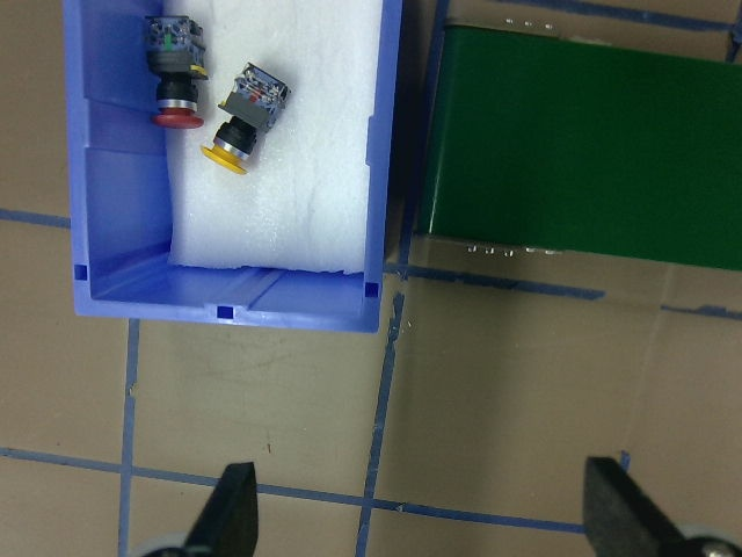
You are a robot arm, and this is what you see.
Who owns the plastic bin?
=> Can't tell from the photo.
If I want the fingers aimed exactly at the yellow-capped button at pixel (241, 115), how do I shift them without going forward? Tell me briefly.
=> 11.4cm to the left and 15.3cm up.
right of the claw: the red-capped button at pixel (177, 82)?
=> No
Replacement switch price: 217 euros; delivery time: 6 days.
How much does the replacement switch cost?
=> The replacement switch costs 217 euros.
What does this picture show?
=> It is a view from above of a tan surface marked with blue tape, with a blue bin holding two push-button switches beside a green flat object, and gripper fingers at the bottom edge.
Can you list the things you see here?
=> A blue plastic bin with white lining, a red-capped push button, a yellow-capped push button, a green panel, a brown surface with blue tape lines, and two dark gripper fingers.
